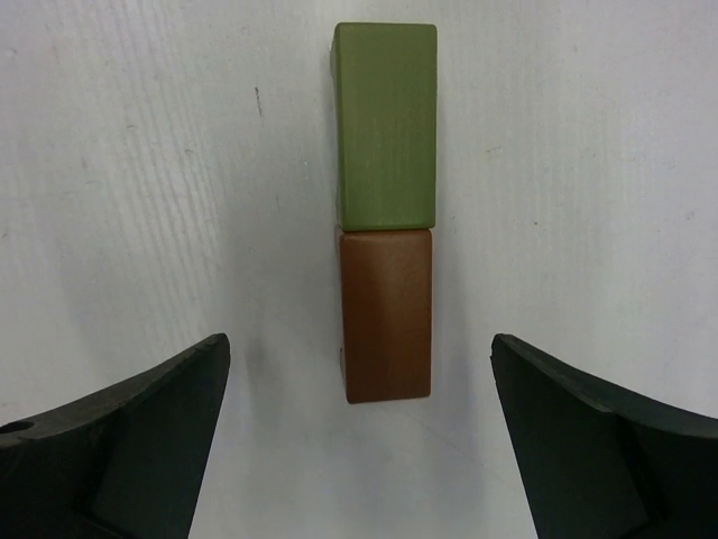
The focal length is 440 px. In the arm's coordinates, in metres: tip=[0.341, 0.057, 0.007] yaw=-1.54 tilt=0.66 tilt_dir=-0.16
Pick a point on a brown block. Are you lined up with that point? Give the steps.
Brown block: pixel (385, 314)
Where the gripper would land if lowered vertically: (363, 329)
Error right in the image ~ 0.006 m
Error up in the image ~ 0.007 m
Image right, in the arm's axes = (cos(yaw), sin(yaw)) = (cos(-1.54), sin(-1.54)) = (0.031, -1.000)
Image up, in the arm's axes = (-sin(yaw), cos(yaw)) = (1.000, 0.031)
Move = error right * image right + error up * image up = 0.006 * (0.031, -1.000) + 0.007 * (1.000, 0.031) = (0.007, -0.006) m
Goal = tip + move = (0.341, 0.057) + (0.007, -0.006) = (0.348, 0.051) m
Distance to move = sqrt(0.007**2 + (-0.006)**2) = 0.009 m
Lined up (within 0.02 m)? 0.009 < 0.02, so yes
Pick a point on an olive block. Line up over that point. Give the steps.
Olive block: pixel (386, 124)
Where the gripper would land if lowered vertically: (363, 329)
Error right in the image ~ 0.007 m
Error up in the image ~ 0.066 m
Image right, in the arm's axes = (cos(yaw), sin(yaw)) = (cos(-1.54), sin(-1.54)) = (0.031, -1.000)
Image up, in the arm's axes = (-sin(yaw), cos(yaw)) = (1.000, 0.031)
Move = error right * image right + error up * image up = 0.007 * (0.031, -1.000) + 0.066 * (1.000, 0.031) = (0.066, -0.005) m
Goal = tip + move = (0.341, 0.057) + (0.066, -0.005) = (0.407, 0.052) m
Distance to move = sqrt(0.066**2 + (-0.005)**2) = 0.066 m
Already lined up (within 0.02 m)? 0.066 >= 0.02, so no
